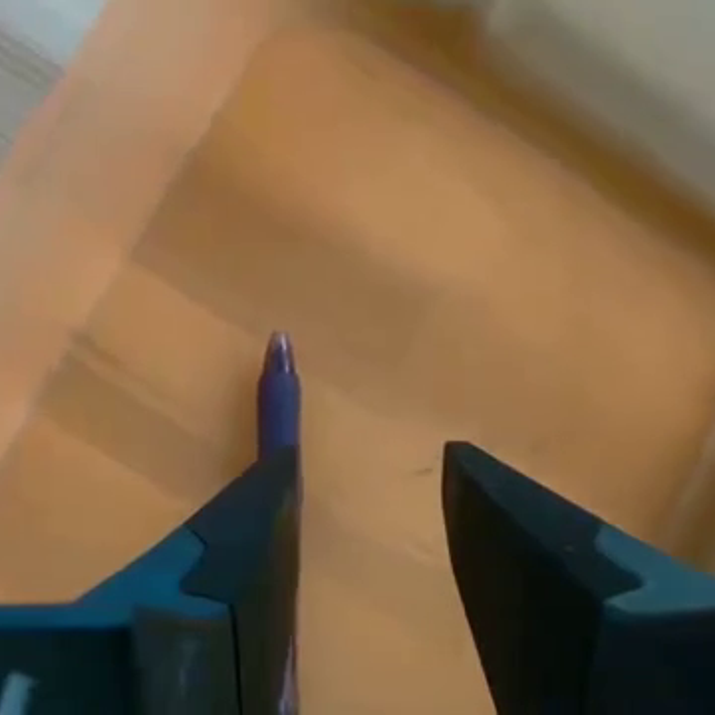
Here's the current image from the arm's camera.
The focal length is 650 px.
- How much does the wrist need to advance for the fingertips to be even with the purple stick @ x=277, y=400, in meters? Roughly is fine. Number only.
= 0.05
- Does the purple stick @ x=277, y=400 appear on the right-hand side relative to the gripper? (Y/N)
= N
